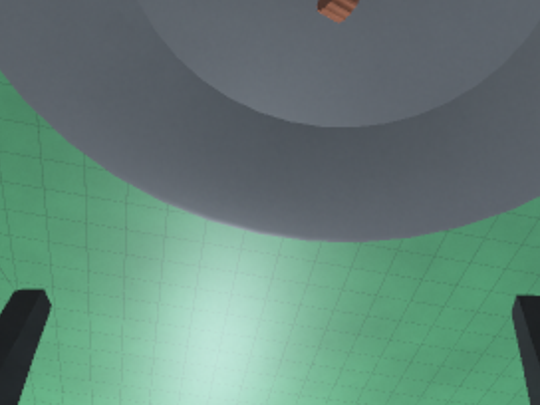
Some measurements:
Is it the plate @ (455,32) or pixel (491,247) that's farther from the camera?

pixel (491,247)

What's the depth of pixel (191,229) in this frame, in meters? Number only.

0.276

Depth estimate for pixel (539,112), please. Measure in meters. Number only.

0.206

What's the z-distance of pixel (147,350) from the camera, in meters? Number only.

0.346

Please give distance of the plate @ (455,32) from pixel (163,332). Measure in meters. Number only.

0.213

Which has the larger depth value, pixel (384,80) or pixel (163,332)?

pixel (163,332)

